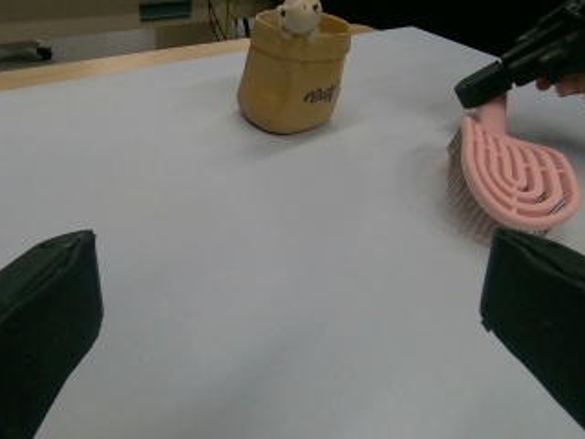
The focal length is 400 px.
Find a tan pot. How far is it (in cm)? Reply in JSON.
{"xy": [293, 68], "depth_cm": 28.7}
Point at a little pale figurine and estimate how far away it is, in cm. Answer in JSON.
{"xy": [304, 22], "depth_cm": 26.1}
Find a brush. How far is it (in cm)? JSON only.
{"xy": [514, 189], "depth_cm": 24.1}
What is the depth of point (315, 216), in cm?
24.8
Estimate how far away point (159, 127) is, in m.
0.313
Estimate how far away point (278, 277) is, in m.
0.206
